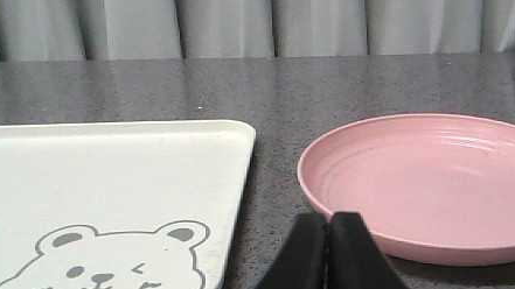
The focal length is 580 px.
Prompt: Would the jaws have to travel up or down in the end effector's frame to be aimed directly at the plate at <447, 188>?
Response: You'd move down.

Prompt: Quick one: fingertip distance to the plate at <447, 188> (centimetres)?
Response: Roughly 30.5 centimetres.

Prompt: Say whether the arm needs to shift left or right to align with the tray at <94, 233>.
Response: Left, I think.

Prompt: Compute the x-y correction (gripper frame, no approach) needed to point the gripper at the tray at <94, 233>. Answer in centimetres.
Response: Move 14.7 centimetres to the left and 13.4 centimetres down.

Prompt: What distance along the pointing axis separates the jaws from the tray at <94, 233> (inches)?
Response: I'd say 8.5 inches.

